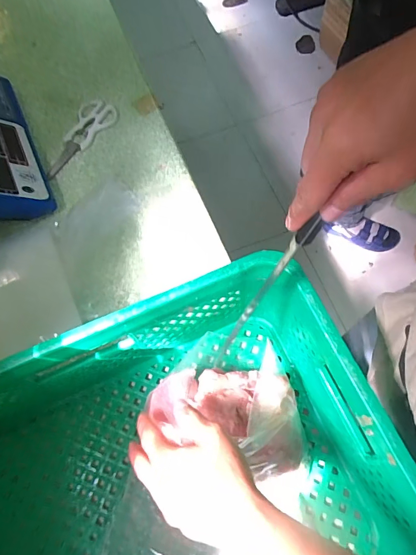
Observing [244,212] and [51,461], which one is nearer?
[51,461]

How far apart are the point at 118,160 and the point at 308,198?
0.495 m

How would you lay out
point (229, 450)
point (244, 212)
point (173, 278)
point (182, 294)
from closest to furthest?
point (229, 450) → point (182, 294) → point (173, 278) → point (244, 212)

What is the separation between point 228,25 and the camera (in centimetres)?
202.0

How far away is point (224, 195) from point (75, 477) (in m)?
1.328

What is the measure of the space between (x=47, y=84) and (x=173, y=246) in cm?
45.3

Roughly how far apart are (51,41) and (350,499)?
3.217 feet

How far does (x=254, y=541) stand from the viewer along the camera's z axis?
28.9cm

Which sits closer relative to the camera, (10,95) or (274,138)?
(10,95)

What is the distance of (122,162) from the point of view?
68.9cm

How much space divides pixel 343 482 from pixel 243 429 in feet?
0.508

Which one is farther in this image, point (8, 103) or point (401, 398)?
point (8, 103)

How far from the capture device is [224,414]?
437mm

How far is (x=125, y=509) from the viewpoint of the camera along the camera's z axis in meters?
0.472

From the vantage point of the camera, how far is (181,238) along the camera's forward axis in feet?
2.052

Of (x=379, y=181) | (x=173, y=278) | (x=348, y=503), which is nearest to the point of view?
(x=379, y=181)

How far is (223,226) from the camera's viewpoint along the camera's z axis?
5.435ft

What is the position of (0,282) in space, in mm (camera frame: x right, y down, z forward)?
(-308, 7, 568)

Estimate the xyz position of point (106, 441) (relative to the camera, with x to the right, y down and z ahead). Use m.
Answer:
(-0.133, 0.214, 0.502)

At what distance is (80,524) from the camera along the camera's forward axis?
0.469 m

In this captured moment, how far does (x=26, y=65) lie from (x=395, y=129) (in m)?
0.824

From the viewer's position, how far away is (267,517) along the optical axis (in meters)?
0.286

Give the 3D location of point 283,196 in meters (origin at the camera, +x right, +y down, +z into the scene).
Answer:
(0.323, -0.348, 1.638)
